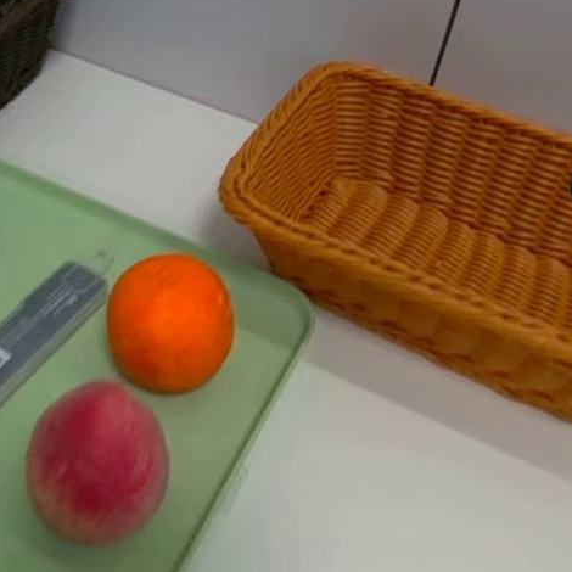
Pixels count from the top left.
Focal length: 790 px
How wide does the orange at (168, 310) measure?
70 mm
